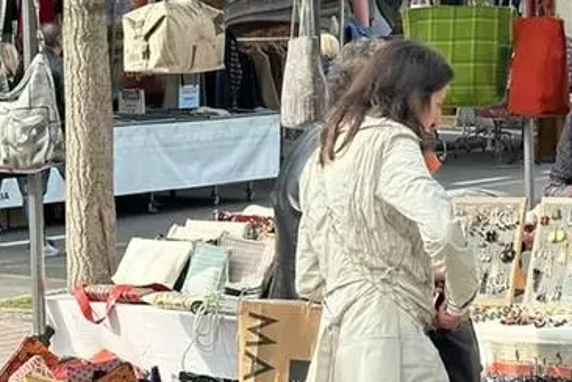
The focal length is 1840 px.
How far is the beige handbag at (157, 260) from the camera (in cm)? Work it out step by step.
Edge pixels: (113, 282), (193, 244)
Real size ≈ 34.7 cm
Apparent size = √((193 - 113)² + (282 - 244)²) = 89 px
Distance = focal length × real size / apparent size = 1840 × 34.7 / 89 = 717.4 cm
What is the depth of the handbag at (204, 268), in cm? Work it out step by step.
Edge pixels: (204, 242), (204, 301)
Real size ≈ 22.3 cm
Apparent size = 301 - 242 = 59 px
Distance = focal length × real size / apparent size = 1840 × 22.3 / 59 = 695.5 cm
